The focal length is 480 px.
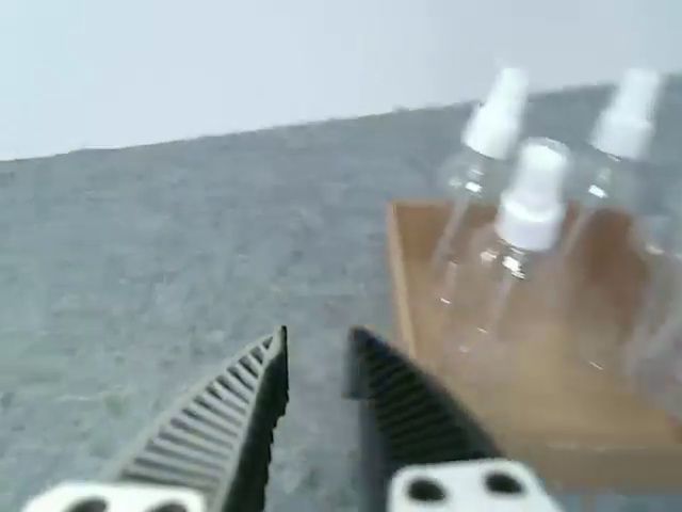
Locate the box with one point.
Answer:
[512,416]

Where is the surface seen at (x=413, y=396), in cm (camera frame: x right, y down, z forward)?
(1.5, 2.7, 9.7)

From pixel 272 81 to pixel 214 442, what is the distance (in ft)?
1.589

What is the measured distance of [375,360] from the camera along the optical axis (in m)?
0.113

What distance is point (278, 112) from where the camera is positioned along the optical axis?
20.95 inches

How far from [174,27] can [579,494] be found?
480 mm

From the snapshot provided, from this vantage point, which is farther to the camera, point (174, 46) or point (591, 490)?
point (174, 46)

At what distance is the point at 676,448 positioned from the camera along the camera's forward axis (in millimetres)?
218

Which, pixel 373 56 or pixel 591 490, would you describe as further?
pixel 373 56

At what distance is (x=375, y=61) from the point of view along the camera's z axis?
52.2 centimetres

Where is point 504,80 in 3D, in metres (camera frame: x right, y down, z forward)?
(0.090, -0.098, 0.263)

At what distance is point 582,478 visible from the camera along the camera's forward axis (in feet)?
0.741

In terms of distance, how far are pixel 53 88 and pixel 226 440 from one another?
502 millimetres

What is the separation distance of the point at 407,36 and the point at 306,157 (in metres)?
0.191

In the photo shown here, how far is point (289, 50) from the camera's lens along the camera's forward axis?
0.495 m

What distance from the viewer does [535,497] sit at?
0.072 metres

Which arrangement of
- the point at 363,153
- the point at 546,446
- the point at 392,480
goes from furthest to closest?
the point at 363,153 → the point at 546,446 → the point at 392,480

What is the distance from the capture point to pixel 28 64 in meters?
0.447
